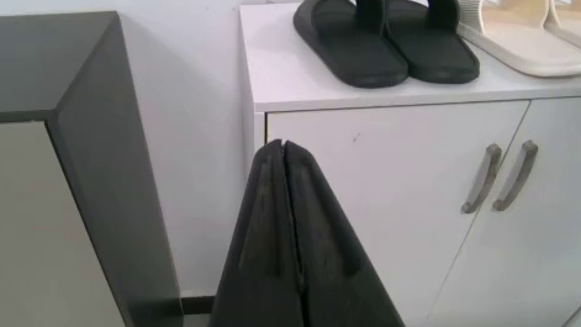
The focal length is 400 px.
Which one is more distant from the lens: point (x=397, y=281) or point (x=354, y=41)?
point (x=397, y=281)
Let me check the distance from point (x=354, y=41) to point (x=531, y=236).
11.9 inches
From this vantage point, how far off is point (x=531, y=236)?
18.7 inches
How far from the camera would you say point (x=304, y=105) is?
12.7 inches
Is point (x=84, y=286) nearer to the camera than point (x=162, y=215), or the other way round?
point (x=84, y=286)
how far point (x=194, y=188) from point (x=162, y=215)
3.6 inches
